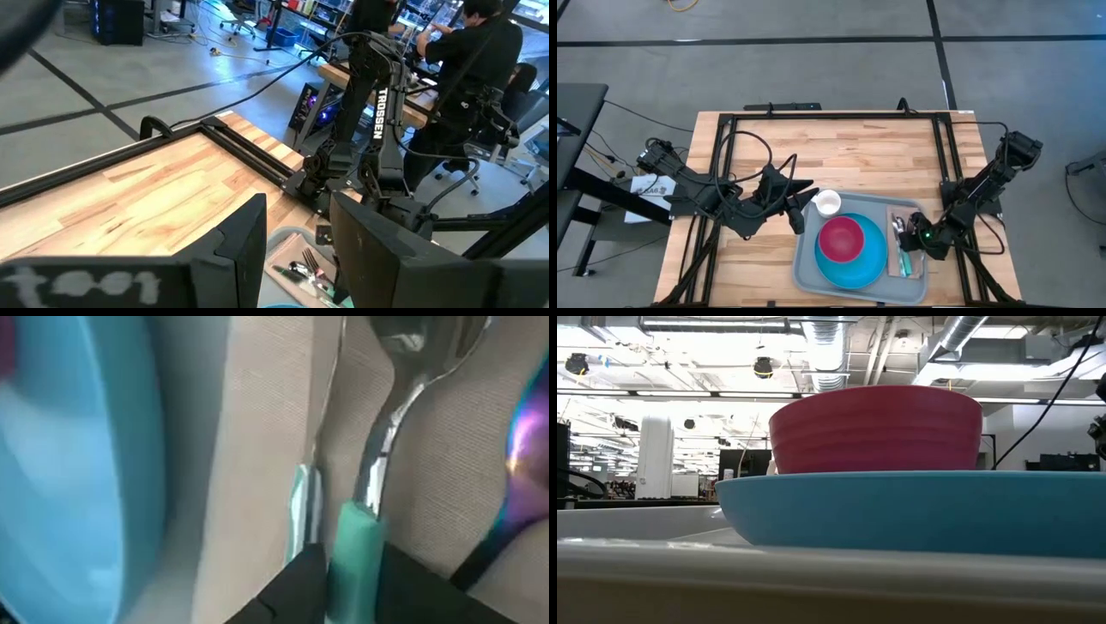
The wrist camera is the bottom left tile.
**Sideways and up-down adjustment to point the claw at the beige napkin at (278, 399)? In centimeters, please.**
Left by 1.8 cm, up by 3.8 cm

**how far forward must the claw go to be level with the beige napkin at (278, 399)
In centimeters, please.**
About 0.9 cm

